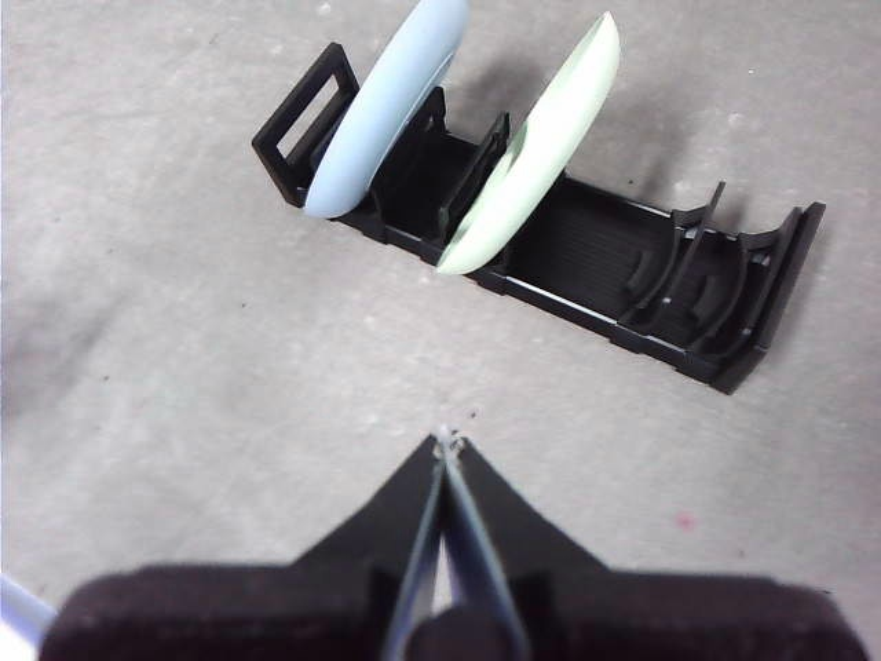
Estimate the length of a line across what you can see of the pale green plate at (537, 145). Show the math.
True size: about 16.4 cm
Opposite edges: (460, 273), (617, 31)
Size in the image = sqrt((617 - 460)^2 + (273 - 31)^2) = 288 px
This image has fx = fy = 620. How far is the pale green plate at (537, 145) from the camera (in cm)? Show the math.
Depth = focal length * true size / size in the image = 620 * 16.4 / 288 = 35.3 cm
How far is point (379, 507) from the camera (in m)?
0.095
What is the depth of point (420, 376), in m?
0.474
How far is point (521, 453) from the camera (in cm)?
44.1
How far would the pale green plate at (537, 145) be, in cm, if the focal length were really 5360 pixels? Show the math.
Depth = focal length * true size / size in the image = 5360 * 16.4 / 288 = 305.2 cm
